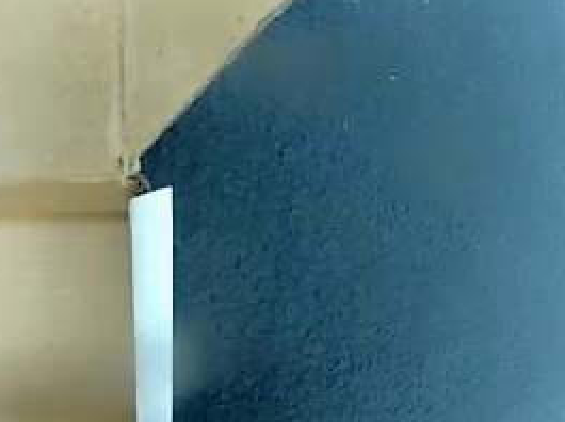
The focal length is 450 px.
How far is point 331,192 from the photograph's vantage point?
110mm

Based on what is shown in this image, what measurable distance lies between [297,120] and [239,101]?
14 mm

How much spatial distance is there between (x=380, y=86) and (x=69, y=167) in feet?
0.26

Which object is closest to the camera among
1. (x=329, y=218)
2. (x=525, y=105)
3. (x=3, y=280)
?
(x=3, y=280)

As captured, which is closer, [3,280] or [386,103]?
[3,280]

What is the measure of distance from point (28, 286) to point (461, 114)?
0.12 meters

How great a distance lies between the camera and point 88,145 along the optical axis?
9.5 cm

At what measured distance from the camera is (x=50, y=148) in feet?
0.30

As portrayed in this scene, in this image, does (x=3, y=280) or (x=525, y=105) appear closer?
(x=3, y=280)

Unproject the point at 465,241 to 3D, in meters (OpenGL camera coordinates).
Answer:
(0.053, -0.007, -0.121)

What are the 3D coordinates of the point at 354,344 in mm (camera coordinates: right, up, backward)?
(19, -33, -110)

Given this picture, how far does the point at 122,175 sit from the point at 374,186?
6.1cm

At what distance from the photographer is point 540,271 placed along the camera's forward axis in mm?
130

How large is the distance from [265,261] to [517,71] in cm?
10.7

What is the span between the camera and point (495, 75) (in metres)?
0.13

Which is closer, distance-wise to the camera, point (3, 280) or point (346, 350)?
point (3, 280)

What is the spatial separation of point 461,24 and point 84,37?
0.11 metres

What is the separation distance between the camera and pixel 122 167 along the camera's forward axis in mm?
96

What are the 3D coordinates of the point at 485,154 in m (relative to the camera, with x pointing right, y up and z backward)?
(0.061, 0.018, -0.124)

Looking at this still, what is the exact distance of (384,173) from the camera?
0.374 feet

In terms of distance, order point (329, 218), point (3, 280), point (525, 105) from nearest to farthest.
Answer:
point (3, 280) → point (329, 218) → point (525, 105)

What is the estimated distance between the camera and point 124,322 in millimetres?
95

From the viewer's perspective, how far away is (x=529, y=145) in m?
0.13
